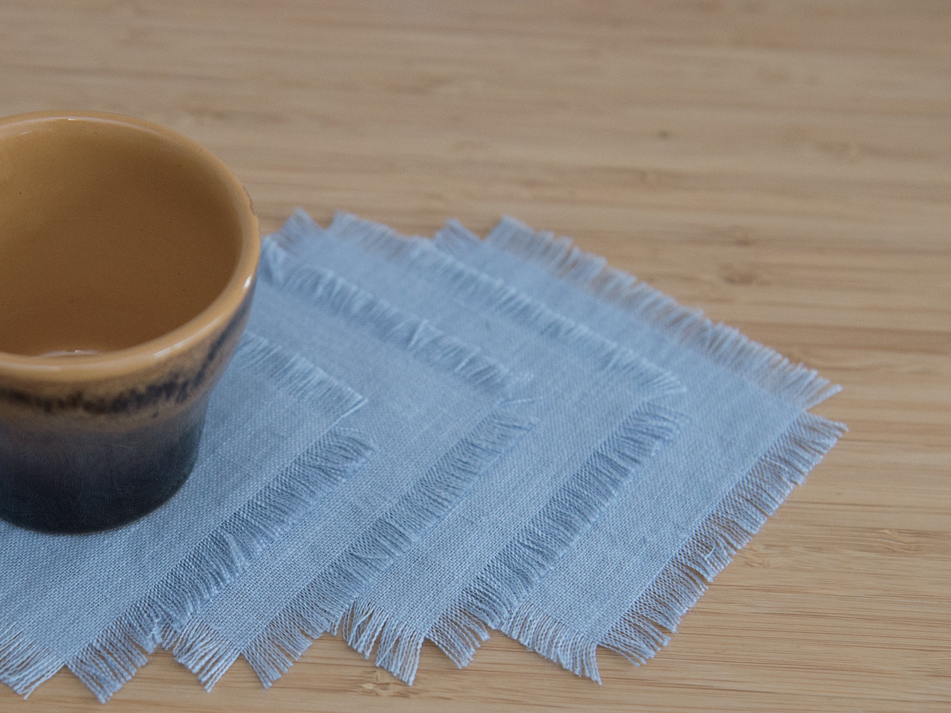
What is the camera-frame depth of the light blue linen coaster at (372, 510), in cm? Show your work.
Edge pixels: (320, 267), (211, 686)
Real size across the line of sight ≈ 9.1 cm
Size in pixels = √((320 − 211)² + (686 − 267)²) = 433 px
Focal length ≈ 1810 px
Distance from the camera = focal length × real size ÷ size in pixels = 1810 × 9.1 ÷ 433 = 38.0 cm
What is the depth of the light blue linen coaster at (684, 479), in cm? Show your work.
Edge pixels: (592, 255), (592, 678)
Real size across the line of sight ≈ 9.0 cm
Size in pixels = 678 − 255 = 423 px
Distance from the camera = focal length × real size ÷ size in pixels = 1810 × 9.0 ÷ 423 = 38.5 cm
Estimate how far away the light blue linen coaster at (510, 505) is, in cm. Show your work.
Edge pixels: (408, 236), (408, 680)
Real size across the line of sight ≈ 9.5 cm
Size in pixels = 680 − 236 = 444 px
Distance from the camera = focal length × real size ÷ size in pixels = 1810 × 9.5 ÷ 444 = 38.7 cm
